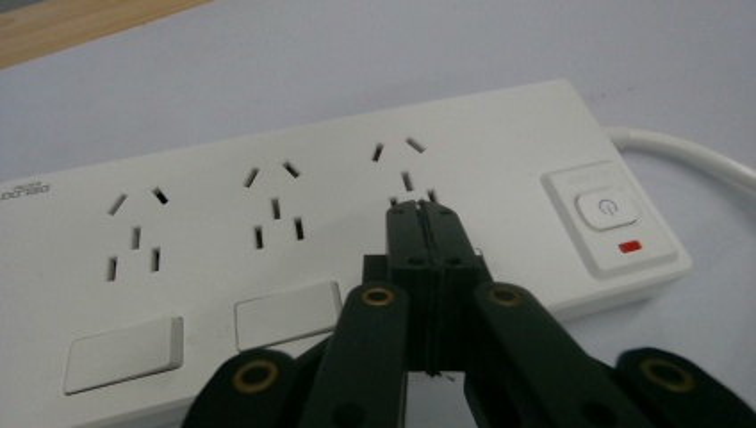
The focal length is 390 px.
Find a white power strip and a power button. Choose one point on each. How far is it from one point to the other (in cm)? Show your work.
White power strip: at (182, 254), depth ≈ 11.7 cm
Power button: at (607, 209), depth ≈ 12.2 cm
Offset in the image plane ≈ 13.3 cm
Depth offset = 12.2 − 11.7 = 0.5 cm
Distance = √(offset in the image plane² + depth offset²) = √(13.3² + 0.5²) = 13.3 cm
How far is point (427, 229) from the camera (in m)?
0.09
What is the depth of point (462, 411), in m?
0.12
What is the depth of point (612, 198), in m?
0.12
